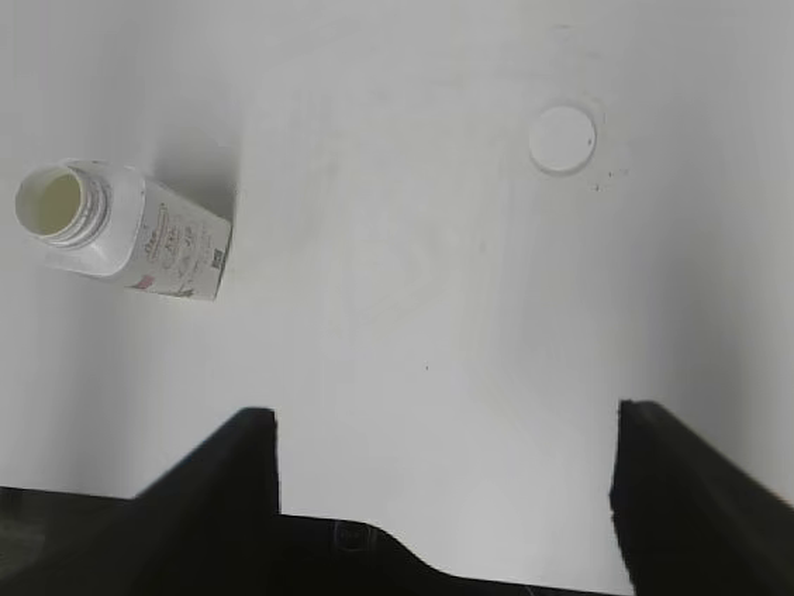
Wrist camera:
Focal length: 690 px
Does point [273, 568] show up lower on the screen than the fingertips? Yes
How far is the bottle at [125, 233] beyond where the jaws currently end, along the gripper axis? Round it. 23 cm
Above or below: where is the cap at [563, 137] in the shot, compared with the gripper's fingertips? Above
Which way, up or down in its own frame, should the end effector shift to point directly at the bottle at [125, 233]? Down
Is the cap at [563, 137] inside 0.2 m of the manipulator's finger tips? No
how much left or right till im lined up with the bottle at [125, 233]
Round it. Left by 15 cm
